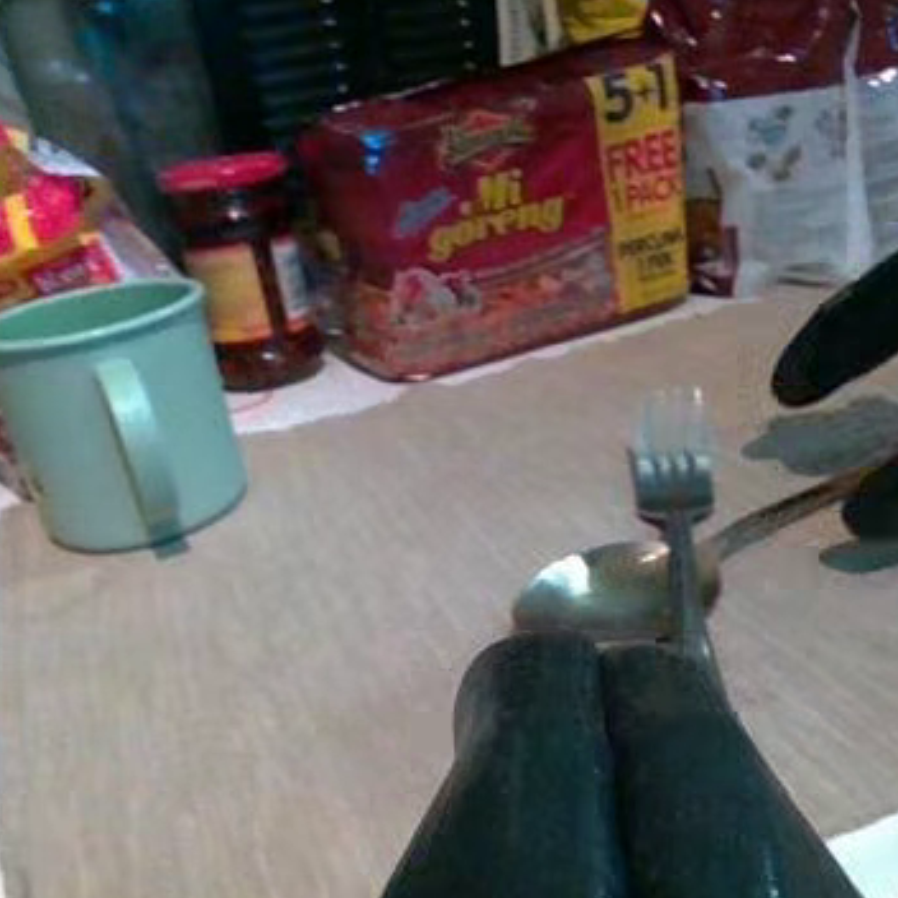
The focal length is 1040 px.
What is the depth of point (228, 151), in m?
0.540
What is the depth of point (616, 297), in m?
0.520
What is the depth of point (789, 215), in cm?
52.5
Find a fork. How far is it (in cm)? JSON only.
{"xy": [672, 455], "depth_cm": 35.4}
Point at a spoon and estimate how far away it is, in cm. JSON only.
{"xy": [603, 590], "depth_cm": 29.3}
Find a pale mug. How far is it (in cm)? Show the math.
Location: (103, 378)
Endpoints: (12, 441), (223, 392)
Apparent size = sqrt((223 - 12)**2 + (441 - 392)**2) = 217 px
True size ~ 7.4 cm
Distance from the camera = focal length * true size / apparent size = 1040 * 7.4 / 217 = 35.5 cm
